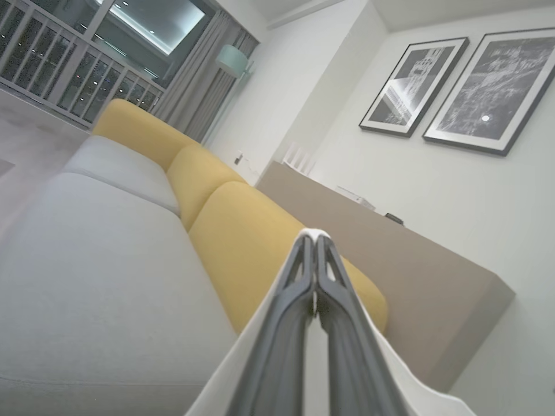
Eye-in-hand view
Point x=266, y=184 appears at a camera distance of 1.91 meters.
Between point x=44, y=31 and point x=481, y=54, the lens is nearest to point x=481, y=54.
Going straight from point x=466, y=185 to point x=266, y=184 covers 1.18 meters.
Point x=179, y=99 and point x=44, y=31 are 1.37 meters apart.
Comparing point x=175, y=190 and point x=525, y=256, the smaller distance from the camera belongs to point x=525, y=256.
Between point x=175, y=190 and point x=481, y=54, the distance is 2.06 meters.
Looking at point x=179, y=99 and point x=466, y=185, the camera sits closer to point x=466, y=185.
